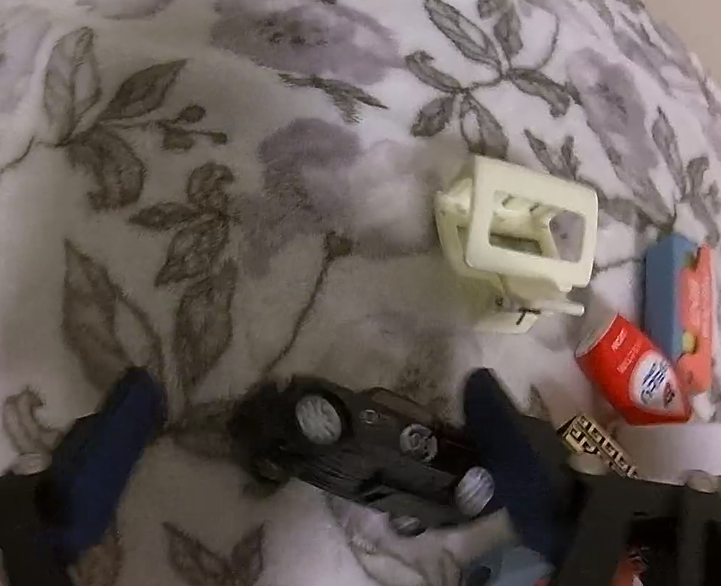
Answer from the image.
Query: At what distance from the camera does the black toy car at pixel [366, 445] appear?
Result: Depth: 9.6 cm.
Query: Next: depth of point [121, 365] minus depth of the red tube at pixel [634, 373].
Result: Approximately -2.2 cm.
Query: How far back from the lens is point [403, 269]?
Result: Somewhere near 14.0 cm.
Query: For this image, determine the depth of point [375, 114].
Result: I'd say 15.1 cm.
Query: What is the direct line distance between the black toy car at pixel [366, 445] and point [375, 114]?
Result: It's about 11.2 cm.
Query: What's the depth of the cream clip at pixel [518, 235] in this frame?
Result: Estimated at 15.5 cm.
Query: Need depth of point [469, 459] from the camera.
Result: Depth: 10.4 cm.
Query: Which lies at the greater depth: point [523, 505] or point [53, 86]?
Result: Point [53, 86] is further away.
